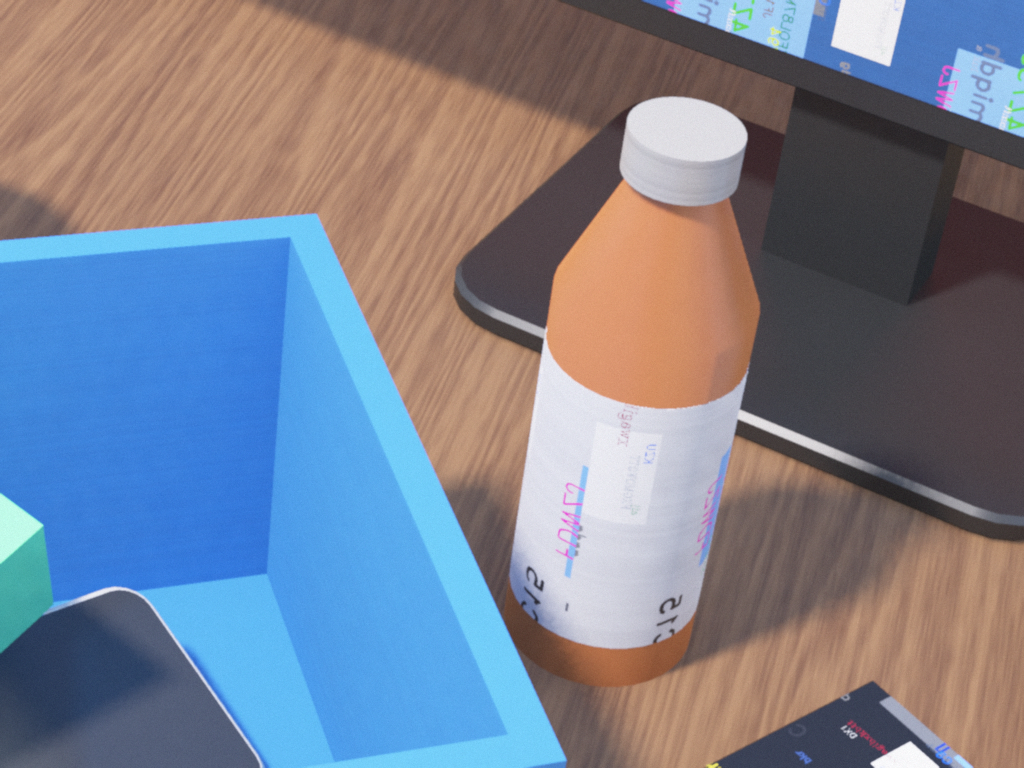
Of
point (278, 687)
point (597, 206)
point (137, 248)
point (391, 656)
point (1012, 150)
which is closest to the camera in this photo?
point (391, 656)

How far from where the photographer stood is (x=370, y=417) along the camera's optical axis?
22.60 inches

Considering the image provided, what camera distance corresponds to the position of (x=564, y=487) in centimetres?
64.8

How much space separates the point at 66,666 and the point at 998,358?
347 millimetres

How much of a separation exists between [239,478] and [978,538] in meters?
0.235

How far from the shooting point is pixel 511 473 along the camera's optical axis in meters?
0.754

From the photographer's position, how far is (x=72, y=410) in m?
0.642

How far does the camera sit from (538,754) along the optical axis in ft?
1.618

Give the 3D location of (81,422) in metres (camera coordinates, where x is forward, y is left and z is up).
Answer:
(0.645, 0.114, -0.010)

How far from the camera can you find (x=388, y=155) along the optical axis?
2.923ft

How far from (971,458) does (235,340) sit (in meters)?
0.254

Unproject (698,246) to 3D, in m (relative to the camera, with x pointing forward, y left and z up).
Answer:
(0.608, -0.046, 0.034)

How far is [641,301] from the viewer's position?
61.1cm

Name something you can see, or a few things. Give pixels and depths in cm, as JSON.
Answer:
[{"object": "bottle", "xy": [636, 407], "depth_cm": 62.3}]

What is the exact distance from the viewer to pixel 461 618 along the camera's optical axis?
0.523 m

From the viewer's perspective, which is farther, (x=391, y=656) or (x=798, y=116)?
(x=798, y=116)

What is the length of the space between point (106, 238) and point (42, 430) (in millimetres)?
58

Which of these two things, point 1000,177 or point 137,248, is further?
point 1000,177
